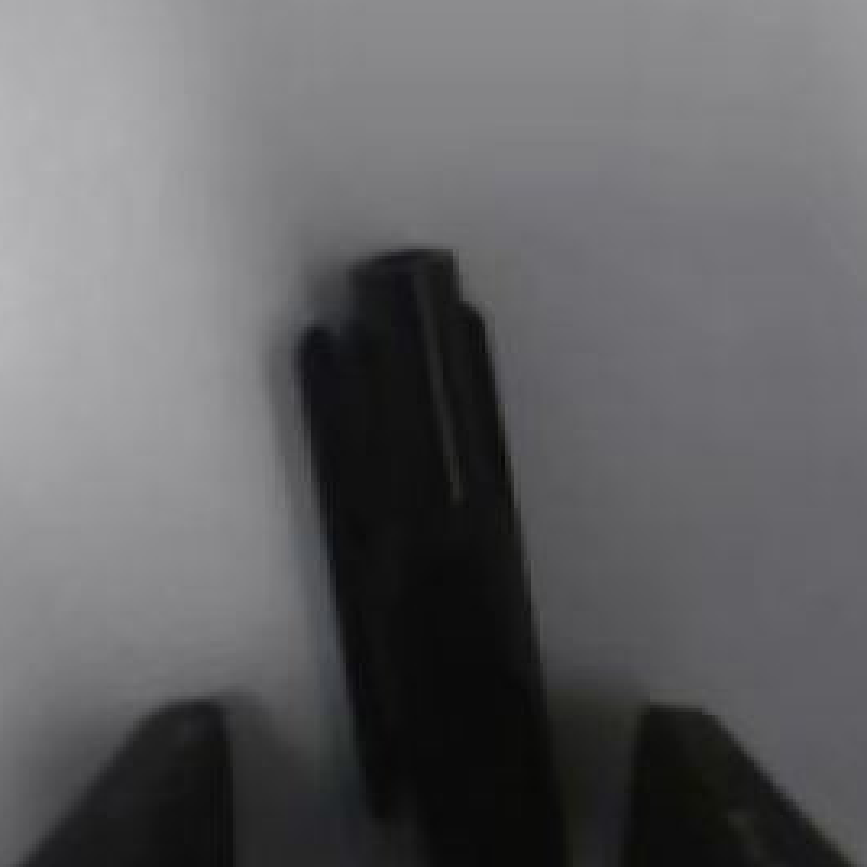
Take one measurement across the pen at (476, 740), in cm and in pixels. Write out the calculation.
Actual size ≈ 1.4 cm
Edges: (361, 759), (547, 730)
Size in pixels = √((547 − 361)² + (759 − 730)²) = 188 px
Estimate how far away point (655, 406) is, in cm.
11.4
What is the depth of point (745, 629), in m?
0.120
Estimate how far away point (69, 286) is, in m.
0.107
